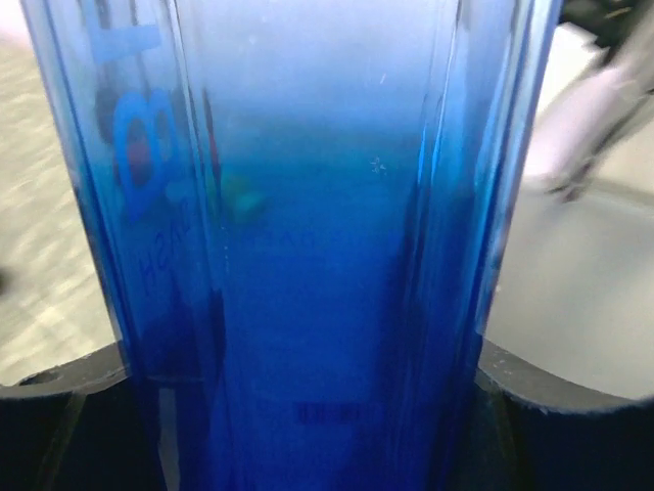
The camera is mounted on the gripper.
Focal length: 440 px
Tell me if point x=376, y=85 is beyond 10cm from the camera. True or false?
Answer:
False.
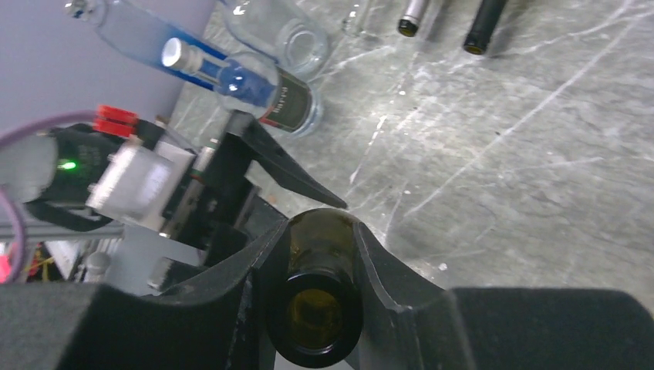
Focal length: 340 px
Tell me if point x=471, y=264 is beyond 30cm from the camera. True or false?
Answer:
True.
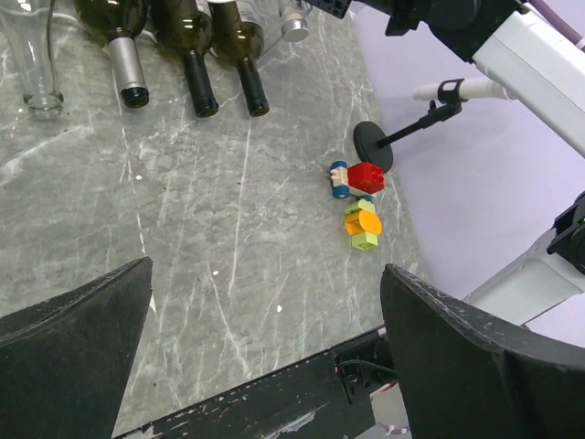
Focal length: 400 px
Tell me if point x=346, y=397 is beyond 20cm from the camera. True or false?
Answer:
True.
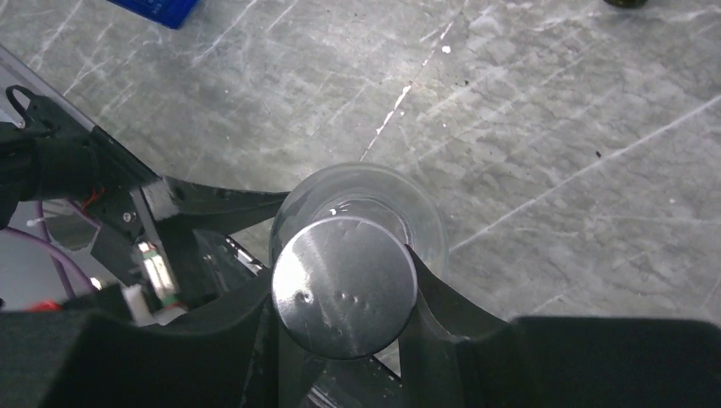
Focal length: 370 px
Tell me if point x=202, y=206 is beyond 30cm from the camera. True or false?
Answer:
False.
